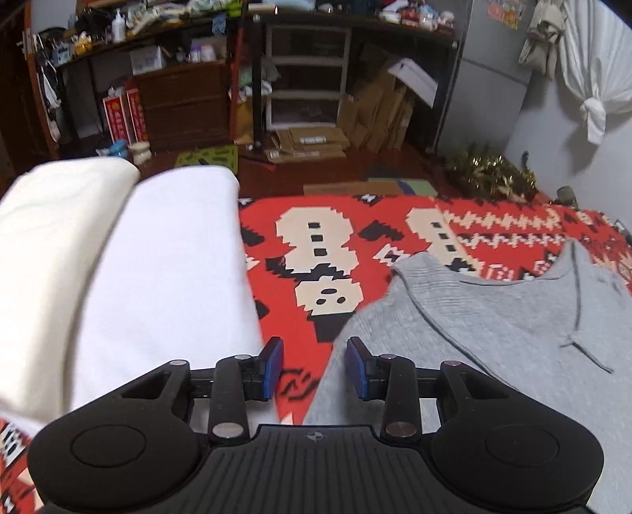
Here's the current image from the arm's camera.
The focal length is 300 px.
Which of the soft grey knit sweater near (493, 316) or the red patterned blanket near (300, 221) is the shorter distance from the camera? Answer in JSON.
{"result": "soft grey knit sweater"}
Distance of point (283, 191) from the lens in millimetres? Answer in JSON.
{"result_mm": 1164}
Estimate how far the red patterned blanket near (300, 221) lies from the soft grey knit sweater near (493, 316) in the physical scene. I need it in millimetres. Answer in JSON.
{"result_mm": 191}
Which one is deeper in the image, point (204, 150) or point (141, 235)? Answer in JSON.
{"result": "point (204, 150)"}
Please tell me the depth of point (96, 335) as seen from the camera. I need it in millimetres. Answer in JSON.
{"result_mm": 139}
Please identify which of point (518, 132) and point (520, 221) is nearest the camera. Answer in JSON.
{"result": "point (520, 221)"}
